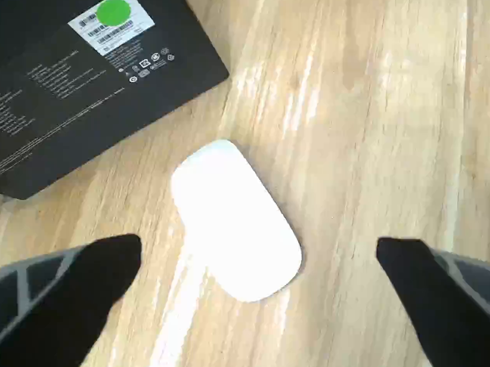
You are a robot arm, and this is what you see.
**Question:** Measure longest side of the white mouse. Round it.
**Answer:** 11 cm

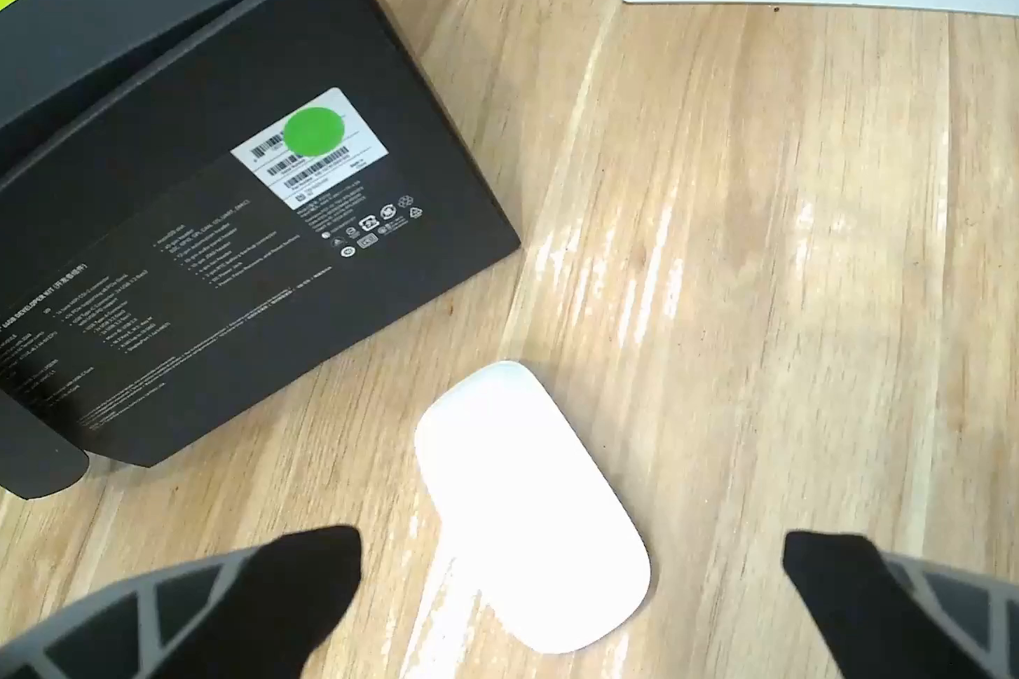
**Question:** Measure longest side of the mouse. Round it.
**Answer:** 11 cm

